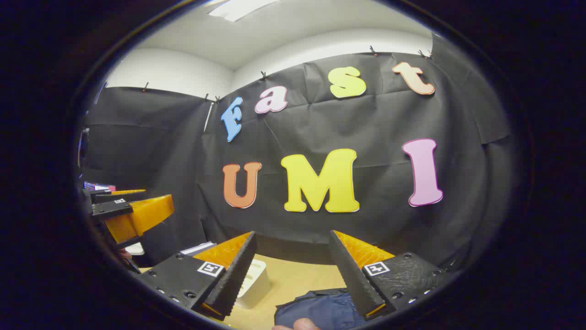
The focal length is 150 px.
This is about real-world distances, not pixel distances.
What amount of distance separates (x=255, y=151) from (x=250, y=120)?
263mm

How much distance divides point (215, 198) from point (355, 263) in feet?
3.220

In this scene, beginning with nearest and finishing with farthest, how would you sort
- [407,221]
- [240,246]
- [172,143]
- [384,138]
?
[240,246], [407,221], [384,138], [172,143]

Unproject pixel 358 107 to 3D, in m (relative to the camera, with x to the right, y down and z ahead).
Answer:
(0.302, -0.329, 0.593)

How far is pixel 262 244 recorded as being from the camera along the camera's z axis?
651 mm

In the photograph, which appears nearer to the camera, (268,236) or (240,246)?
(240,246)

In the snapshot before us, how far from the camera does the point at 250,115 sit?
894 mm

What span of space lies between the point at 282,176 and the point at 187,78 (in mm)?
1652

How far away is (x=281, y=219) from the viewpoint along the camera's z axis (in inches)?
25.11

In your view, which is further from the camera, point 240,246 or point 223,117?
point 223,117

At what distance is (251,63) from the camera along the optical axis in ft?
4.661

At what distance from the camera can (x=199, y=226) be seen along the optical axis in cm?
88.8

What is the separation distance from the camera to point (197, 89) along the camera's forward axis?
1129 mm

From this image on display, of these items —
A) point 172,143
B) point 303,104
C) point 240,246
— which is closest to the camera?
point 240,246

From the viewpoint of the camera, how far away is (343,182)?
564 millimetres

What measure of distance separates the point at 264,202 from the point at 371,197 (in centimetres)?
49.0

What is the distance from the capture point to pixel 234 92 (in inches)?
40.08

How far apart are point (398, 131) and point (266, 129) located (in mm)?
688

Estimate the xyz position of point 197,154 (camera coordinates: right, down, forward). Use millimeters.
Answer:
(-789, -131, 1021)

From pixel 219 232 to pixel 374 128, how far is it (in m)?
1.116

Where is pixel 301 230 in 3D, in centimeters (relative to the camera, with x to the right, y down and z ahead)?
(3.2, 30.1, 58.4)

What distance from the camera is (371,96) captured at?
563mm

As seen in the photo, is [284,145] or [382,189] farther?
[284,145]
